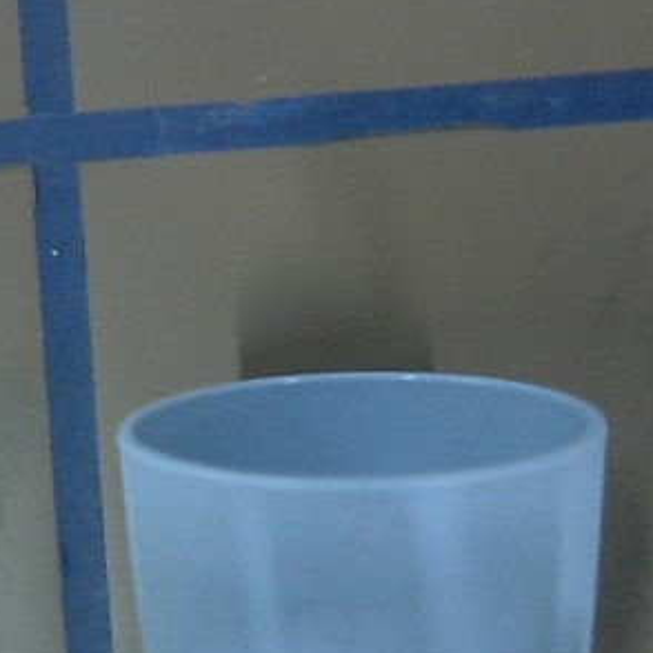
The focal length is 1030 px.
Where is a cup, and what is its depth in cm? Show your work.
Position in the image: (363, 547)
Endpoints: (143, 635), (589, 635)
Size in the image = 589 − 143 = 446 px
Actual size ≈ 8.2 cm
Distance from the camera = focal length × actual size ÷ size in the image = 1030 × 8.2 ÷ 446 = 18.9 cm
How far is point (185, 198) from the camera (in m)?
0.183
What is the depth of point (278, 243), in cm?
18.3
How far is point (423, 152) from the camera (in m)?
0.180
